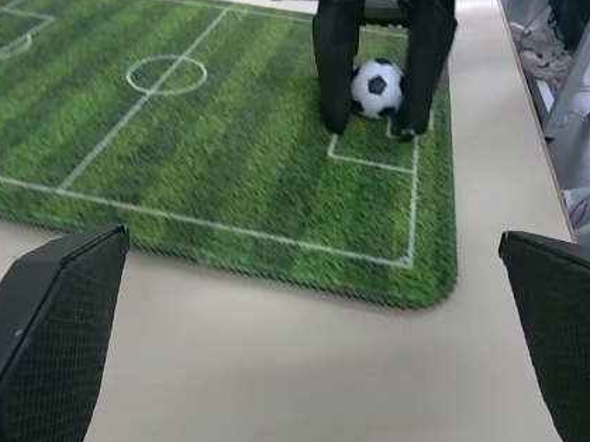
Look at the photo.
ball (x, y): x=376, y=87
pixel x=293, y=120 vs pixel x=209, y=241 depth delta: 6 centimetres.
